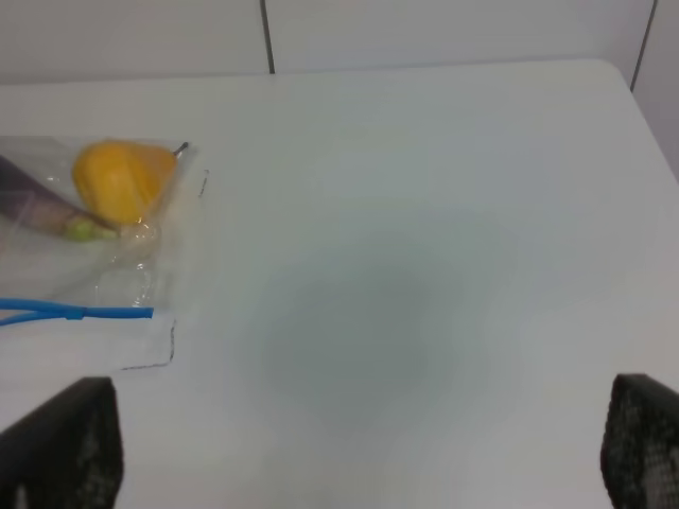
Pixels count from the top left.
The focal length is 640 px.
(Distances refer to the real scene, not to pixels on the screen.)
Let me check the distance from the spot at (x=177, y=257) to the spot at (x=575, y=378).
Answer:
around 12.5 inches
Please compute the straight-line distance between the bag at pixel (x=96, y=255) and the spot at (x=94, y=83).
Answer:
around 11.1 inches
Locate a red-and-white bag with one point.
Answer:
not in this picture
